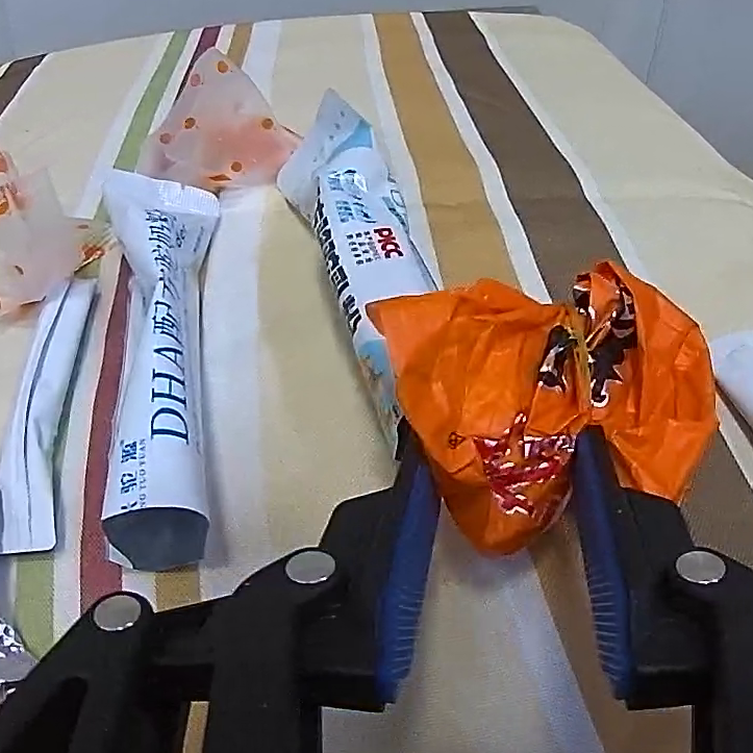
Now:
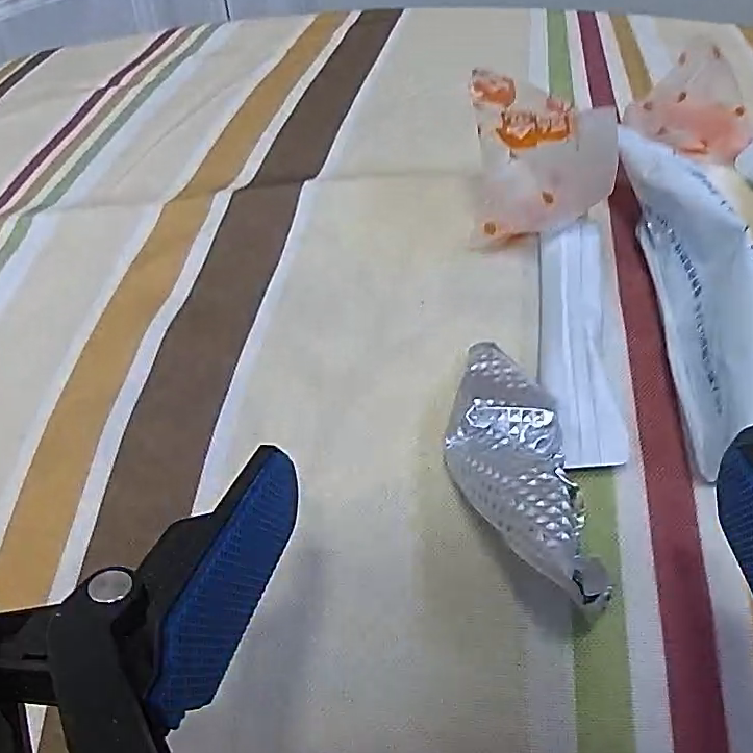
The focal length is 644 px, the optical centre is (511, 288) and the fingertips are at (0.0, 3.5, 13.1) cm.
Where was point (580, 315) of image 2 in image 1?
[33, 390]
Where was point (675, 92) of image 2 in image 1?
[182, 119]
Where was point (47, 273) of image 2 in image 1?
out of view
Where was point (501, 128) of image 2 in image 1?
out of view
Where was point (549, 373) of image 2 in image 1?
[4, 455]
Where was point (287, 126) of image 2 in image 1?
out of view
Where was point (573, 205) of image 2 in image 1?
[53, 270]
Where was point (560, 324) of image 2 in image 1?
[19, 402]
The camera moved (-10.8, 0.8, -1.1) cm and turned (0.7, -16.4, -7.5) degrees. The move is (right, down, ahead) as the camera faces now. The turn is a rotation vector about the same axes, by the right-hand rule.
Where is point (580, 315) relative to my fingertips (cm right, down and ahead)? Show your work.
Match in image 1: (33, 390)
Lens distortion: too large to triangulate
Estimated depth ≈ 18.0 cm
Right of the camera = (x − centre x) × depth ÷ focal length = (580 − 511) × 18.0 ÷ 644 = 1.9 cm
Down from the camera = (y − centre y) × depth ÷ focal length = (315 − 288) × 18.0 ÷ 644 = 0.8 cm
From the fingertips = (right, down, depth) − fingertips = (1.9, 0.8, 18.0) − (0.0, 3.5, 13.1) = (1.9, -2.7, 4.9) cm
Would the fingertips close on that exact spot? no
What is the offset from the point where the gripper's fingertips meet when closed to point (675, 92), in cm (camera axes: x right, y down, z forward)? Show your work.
Match in image 1: (182, 119)
Lens distortion: too large to triangulate
Estimated depth ≈ 23.1 cm
Right of the camera ≈ 6.2 cm
Down from the camera ≈ -7.5 cm
From the fingertips = (right, down, depth) − fingertips = (6.2, -7.5, 23.1) − (0.0, 3.5, 13.1) = (6.2, -11.0, 10.0) cm
Would the fingertips close on that exact spot? no
